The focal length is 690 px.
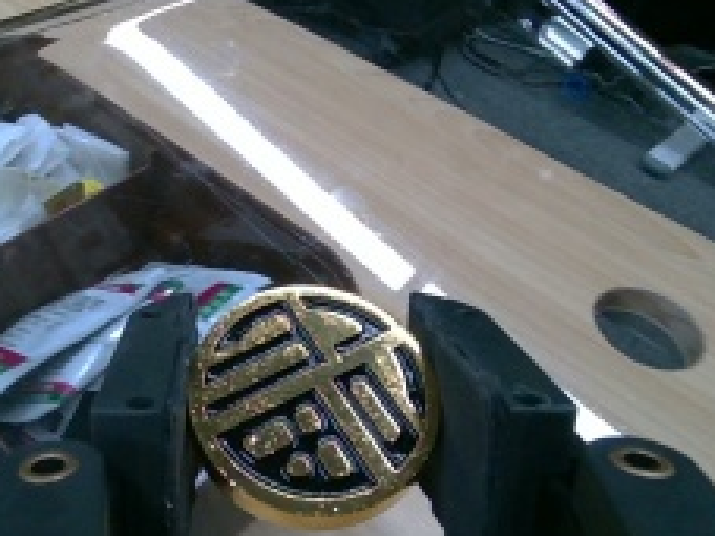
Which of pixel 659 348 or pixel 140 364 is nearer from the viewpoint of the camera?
pixel 140 364

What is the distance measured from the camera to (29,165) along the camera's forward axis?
0.926 feet

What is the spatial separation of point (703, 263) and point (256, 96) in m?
0.265

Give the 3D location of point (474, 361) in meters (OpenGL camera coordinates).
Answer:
(0.013, -0.011, -0.084)

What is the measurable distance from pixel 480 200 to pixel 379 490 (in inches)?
12.66

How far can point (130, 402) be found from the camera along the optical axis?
7.1cm

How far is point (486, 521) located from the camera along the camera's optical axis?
76mm

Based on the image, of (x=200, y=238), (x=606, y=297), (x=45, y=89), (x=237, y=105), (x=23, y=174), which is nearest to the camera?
(x=23, y=174)

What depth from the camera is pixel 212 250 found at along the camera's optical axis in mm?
291

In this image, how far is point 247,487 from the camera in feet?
0.264

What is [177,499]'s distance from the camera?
0.235 ft

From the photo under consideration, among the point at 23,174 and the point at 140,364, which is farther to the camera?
the point at 23,174

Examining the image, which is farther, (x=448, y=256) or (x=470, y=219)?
(x=470, y=219)

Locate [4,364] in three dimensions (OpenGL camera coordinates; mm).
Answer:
(-119, -32, -215)

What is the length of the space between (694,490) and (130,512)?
0.055 meters

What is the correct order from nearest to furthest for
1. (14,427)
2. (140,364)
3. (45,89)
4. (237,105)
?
(140,364), (14,427), (45,89), (237,105)

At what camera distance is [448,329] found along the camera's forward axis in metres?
0.092

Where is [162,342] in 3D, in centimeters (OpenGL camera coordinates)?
(-2.5, -0.9, -8.5)

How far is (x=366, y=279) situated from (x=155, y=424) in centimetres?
26.7

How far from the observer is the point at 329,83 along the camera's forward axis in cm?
45.2

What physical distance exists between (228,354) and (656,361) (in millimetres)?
284

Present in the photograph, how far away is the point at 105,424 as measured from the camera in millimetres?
68

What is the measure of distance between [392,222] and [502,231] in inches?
2.28
